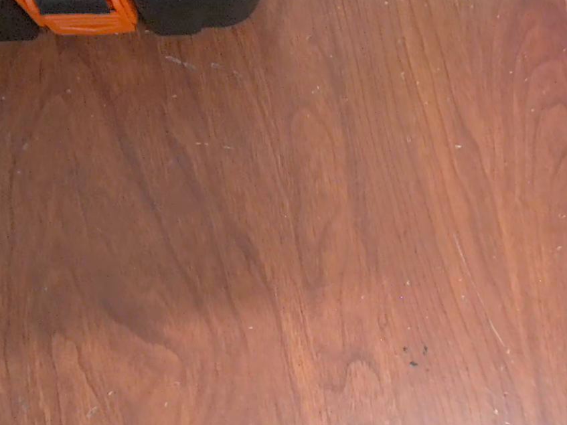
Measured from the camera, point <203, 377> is 19.7 centimeters away.
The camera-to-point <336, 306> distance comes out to 20.3 centimeters.
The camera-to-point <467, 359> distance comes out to 19.9 centimeters.
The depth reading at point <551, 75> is 22.5 centimeters.
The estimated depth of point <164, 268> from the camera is 20.5 centimeters.
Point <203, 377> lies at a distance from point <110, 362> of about 3.7 centimeters.
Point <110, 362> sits 19.8 centimeters from the camera.
